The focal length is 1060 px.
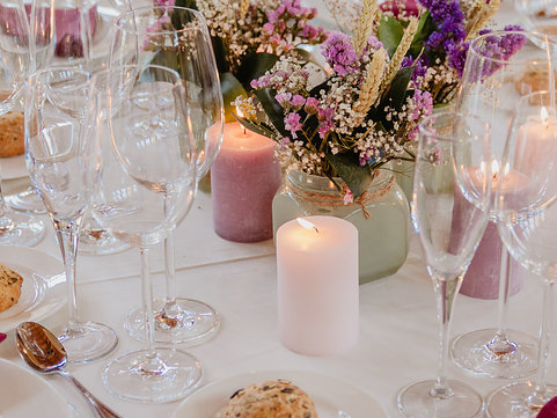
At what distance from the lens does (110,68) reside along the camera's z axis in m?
1.07

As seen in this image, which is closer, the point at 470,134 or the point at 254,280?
the point at 470,134

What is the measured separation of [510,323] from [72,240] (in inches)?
20.0

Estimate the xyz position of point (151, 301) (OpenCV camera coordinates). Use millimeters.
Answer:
(-134, 98, 1114)

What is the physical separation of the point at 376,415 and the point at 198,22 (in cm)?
45

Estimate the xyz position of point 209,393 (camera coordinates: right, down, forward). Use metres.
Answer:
(-0.07, 0.18, 1.03)

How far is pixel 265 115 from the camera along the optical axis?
4.25 feet

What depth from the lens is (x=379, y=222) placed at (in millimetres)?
1267

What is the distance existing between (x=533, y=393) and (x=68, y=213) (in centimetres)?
52

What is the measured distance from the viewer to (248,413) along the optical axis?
0.96 m

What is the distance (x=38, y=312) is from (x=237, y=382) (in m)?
0.29

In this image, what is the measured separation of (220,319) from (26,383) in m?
0.28

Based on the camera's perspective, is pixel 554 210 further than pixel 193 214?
No

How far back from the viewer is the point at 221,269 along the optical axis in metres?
1.34

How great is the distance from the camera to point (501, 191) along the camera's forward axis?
0.93 metres

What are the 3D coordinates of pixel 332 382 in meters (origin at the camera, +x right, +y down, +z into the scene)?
(0.05, 0.17, 1.04)

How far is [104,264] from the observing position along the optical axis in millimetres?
1350

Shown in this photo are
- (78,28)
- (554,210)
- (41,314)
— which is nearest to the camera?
(554,210)

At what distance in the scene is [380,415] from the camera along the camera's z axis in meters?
0.99

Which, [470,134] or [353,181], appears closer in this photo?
[470,134]

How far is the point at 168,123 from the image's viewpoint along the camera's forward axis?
3.47 feet

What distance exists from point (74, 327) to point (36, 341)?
0.20 feet

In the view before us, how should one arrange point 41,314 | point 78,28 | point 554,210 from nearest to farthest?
point 554,210 < point 41,314 < point 78,28
